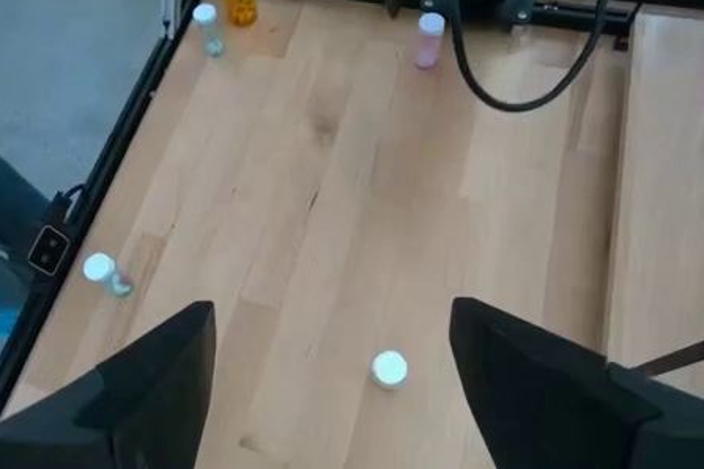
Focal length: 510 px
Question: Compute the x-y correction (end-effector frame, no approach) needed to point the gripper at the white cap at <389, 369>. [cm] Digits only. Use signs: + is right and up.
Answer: [+6.7, -18.5]

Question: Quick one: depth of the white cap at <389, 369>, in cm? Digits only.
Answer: 40.4

